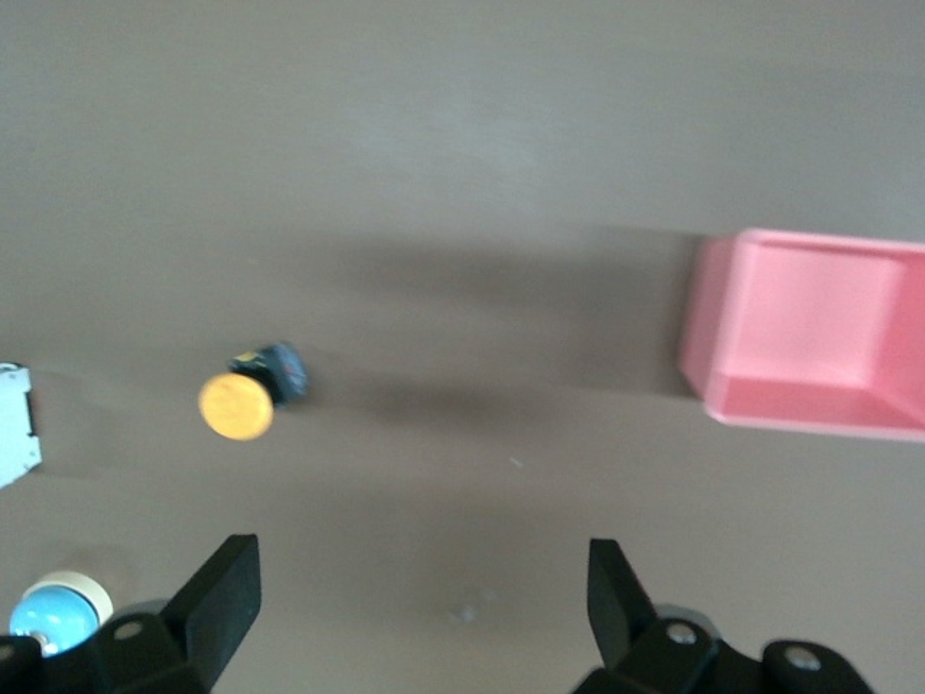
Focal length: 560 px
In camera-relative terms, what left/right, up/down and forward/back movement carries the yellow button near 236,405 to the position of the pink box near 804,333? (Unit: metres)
0.36 metres to the right, 0.04 metres up and 0.07 metres forward

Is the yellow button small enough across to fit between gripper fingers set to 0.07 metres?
yep

